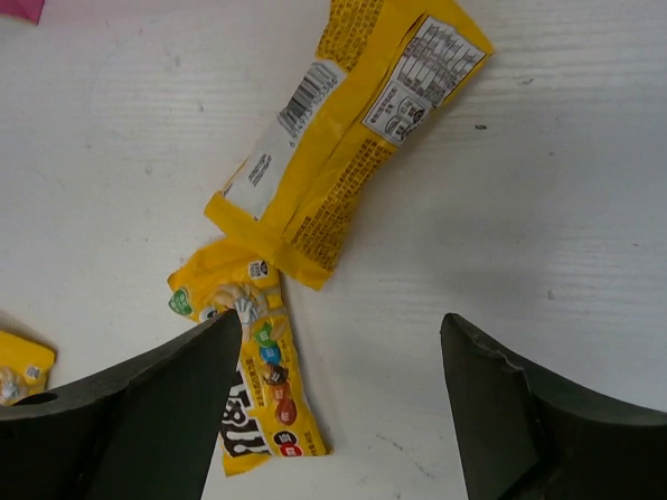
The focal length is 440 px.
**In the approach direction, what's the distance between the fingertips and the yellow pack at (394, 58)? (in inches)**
Around 2.6 in to go.

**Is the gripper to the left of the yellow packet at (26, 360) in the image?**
No

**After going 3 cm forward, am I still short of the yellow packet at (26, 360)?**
Yes

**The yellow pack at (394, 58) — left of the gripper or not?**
No

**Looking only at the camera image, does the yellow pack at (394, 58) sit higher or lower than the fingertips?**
The yellow pack at (394, 58) is higher in the camera image.

